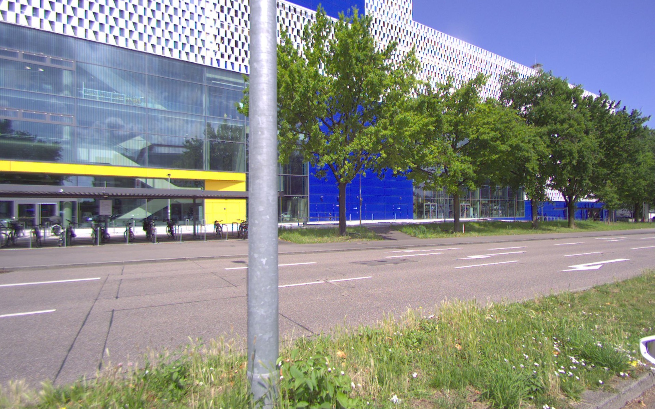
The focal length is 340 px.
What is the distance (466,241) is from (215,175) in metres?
24.1

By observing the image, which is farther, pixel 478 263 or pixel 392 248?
pixel 392 248

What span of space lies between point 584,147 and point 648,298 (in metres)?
30.3

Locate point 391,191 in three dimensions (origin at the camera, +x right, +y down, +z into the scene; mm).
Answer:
(8391, -2078, 45724)

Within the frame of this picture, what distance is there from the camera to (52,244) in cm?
1534

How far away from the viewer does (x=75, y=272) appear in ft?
29.9

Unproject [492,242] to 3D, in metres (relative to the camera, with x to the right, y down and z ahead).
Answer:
(9.47, 1.98, 19.55)

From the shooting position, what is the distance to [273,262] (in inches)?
432

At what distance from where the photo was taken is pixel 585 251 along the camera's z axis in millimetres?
13559

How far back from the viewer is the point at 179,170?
3157cm

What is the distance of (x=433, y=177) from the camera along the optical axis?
2499cm

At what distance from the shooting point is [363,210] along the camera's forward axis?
141 ft

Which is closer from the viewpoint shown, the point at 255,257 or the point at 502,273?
the point at 502,273

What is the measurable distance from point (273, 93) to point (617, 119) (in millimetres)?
41660

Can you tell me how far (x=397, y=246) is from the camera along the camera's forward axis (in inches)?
673

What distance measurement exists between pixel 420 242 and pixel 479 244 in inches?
121

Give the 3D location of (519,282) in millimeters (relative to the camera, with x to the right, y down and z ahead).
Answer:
(3955, 1522, 7031)

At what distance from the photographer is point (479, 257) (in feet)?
38.7

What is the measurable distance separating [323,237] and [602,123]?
32.4 meters

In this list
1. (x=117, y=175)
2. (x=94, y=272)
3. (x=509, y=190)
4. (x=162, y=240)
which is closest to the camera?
(x=94, y=272)

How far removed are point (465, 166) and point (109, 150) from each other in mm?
29023

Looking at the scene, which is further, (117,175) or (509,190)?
(509,190)

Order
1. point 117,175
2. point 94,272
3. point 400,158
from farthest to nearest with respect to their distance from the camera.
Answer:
point 117,175, point 400,158, point 94,272
